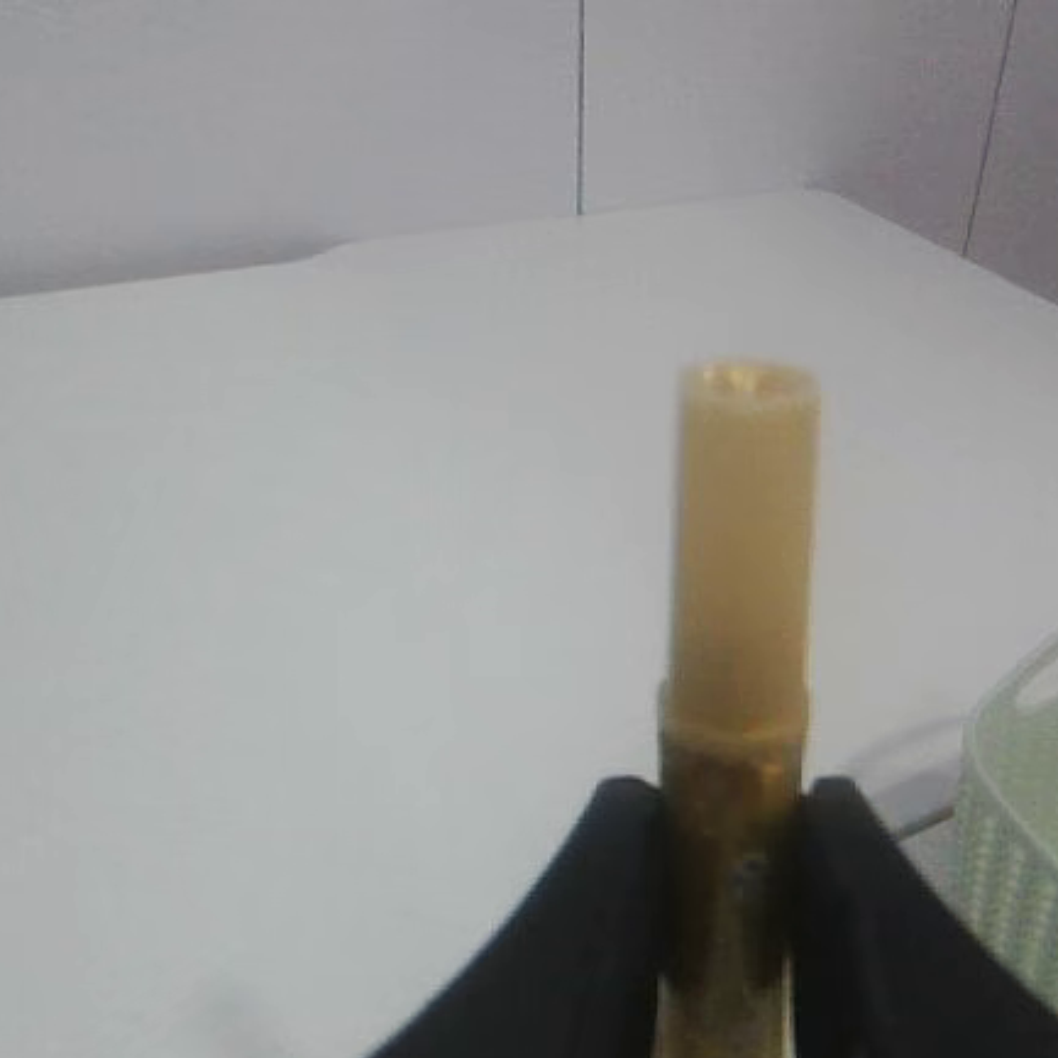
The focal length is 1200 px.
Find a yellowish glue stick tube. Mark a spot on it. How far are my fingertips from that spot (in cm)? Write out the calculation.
Where the fingertips would meet: pixel (726, 866), depth ≈ 12.0 cm
Yellowish glue stick tube: pixel (739, 685), depth ≈ 10.6 cm
Forward = object depth - fingertip depth = 10.6 - 12.0 = -1.4 cm
Right of the fingertips ≈ 0.1 cm
Down from the fingertips ≈ -2.0 cm
Straight-line distance = sqrt(forward^2 + right^2 + down^2) = sqrt((-1.4)^2 + 0.1^2 + (-2.0)^2) = 2.4 cm
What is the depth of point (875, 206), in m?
1.023
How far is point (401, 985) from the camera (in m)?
0.347
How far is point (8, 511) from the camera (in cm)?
52.9
